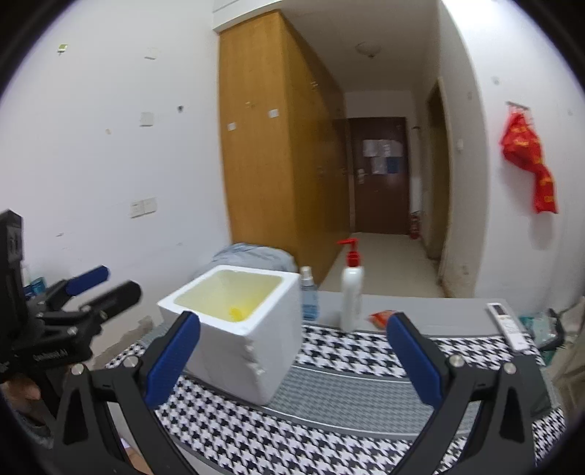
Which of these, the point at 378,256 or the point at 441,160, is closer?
the point at 441,160

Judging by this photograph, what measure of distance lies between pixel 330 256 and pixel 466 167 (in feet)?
5.641

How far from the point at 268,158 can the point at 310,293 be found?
4.047 ft

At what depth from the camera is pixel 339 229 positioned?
9.585ft

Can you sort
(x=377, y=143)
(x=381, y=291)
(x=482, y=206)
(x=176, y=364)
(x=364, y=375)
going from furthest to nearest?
(x=377, y=143)
(x=381, y=291)
(x=482, y=206)
(x=364, y=375)
(x=176, y=364)

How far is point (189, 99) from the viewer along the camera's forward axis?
120.0cm

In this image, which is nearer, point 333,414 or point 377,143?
point 333,414

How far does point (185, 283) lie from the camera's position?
1389mm

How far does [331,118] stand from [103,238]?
2636 mm

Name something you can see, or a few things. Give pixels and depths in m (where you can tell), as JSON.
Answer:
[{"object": "small blue spray bottle", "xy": [309, 294], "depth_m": 0.501}, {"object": "grey table", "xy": [439, 311], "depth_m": 0.458}, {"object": "red packet", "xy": [382, 317], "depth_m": 0.453}, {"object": "white remote", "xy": [508, 325]}]

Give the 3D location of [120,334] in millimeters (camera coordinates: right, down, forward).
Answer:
(-960, 481, 907)

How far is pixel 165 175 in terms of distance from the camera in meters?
1.166

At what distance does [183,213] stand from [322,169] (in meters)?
1.380

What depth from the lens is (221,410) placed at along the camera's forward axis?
0.909 feet

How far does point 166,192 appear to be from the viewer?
1.194 meters

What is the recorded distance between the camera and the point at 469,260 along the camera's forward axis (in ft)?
3.967

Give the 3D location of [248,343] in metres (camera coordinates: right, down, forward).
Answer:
(-0.052, 0.111, 0.241)

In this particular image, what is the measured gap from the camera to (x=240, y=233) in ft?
5.830
